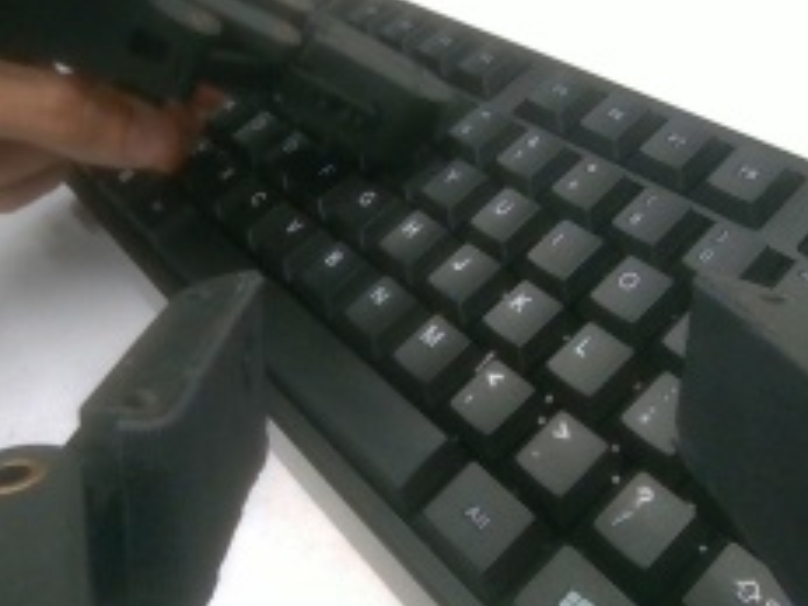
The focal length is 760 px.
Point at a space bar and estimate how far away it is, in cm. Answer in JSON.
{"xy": [372, 422], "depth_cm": 16.3}
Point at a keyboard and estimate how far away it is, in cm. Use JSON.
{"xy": [484, 264], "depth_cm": 17.9}
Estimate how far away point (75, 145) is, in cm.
19.4
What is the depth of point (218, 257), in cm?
20.9
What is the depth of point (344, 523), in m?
0.169
